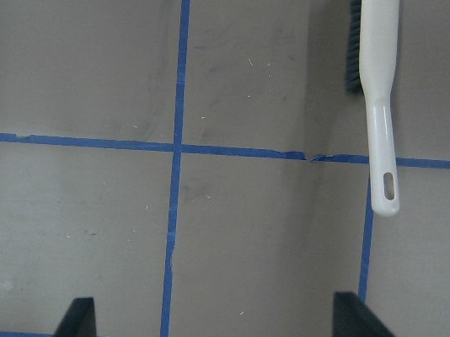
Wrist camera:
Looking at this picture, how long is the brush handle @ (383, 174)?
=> 12.5 centimetres.
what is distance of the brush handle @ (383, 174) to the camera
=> 39.4 centimetres.
